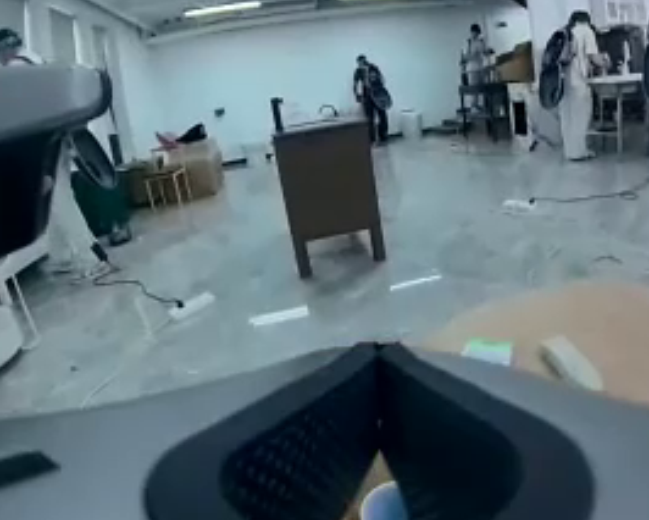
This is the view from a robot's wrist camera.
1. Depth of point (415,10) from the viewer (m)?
4.49 m
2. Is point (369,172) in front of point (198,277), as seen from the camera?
yes
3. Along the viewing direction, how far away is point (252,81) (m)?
5.02 m
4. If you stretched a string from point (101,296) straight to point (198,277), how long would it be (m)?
0.61 m
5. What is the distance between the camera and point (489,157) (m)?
3.71 m
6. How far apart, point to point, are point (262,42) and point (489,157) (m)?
3.68 m
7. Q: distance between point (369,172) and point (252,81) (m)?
4.15 m
